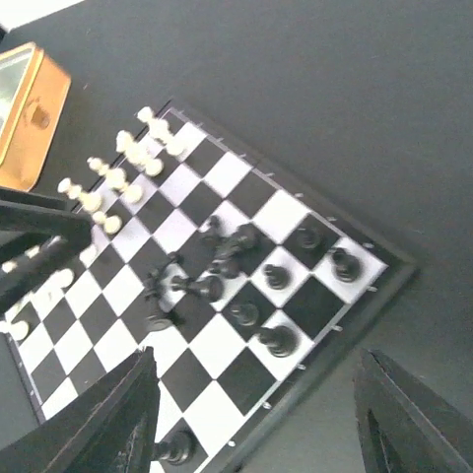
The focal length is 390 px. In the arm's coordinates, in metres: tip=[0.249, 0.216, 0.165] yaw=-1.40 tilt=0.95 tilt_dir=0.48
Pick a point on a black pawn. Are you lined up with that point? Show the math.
Black pawn: at (280, 339)
Going straight down, the gripper lands at: (359, 395)
Error right in the picture ≈ -0.039 m
Error up in the picture ≈ 0.032 m
Picture right, in the arm's axes = (cos(yaw), sin(yaw)) = (cos(-1.40), sin(-1.40)) = (0.170, -0.985)
Picture up, in the arm's axes = (-sin(yaw), cos(yaw)) = (0.985, 0.170)
Move = error right * picture right + error up * picture up = -0.039 * (0.170, -0.985) + 0.032 * (0.985, 0.170) = (0.025, 0.044) m
Goal = tip + move = (0.249, 0.216) + (0.025, 0.044) = (0.274, 0.260) m
Distance to move = sqrt(0.025^2 + 0.044^2) = 0.051 m
Lined up (within 0.02 m)? 0.051 >= 0.02, so no
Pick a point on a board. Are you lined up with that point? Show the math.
Board: at (227, 391)
Going straight down, the gripper lands at: (359, 395)
Error right in the picture ≈ -0.080 m
Error up in the picture ≈ 0.004 m
Picture right, in the arm's axes = (cos(yaw), sin(yaw)) = (cos(-1.40), sin(-1.40)) = (0.170, -0.985)
Picture up, in the arm's axes = (-sin(yaw), cos(yaw)) = (0.985, 0.170)
Move = error right * picture right + error up * picture up = -0.080 * (0.170, -0.985) + 0.004 * (0.985, 0.170) = (-0.010, 0.079) m
Goal = tip + move = (0.249, 0.216) + (-0.010, 0.079) = (0.239, 0.295) m
Distance to move = sqrt((-0.010)^2 + 0.079^2) = 0.080 m
Lined up (within 0.02 m)? 0.080 >= 0.02, so no
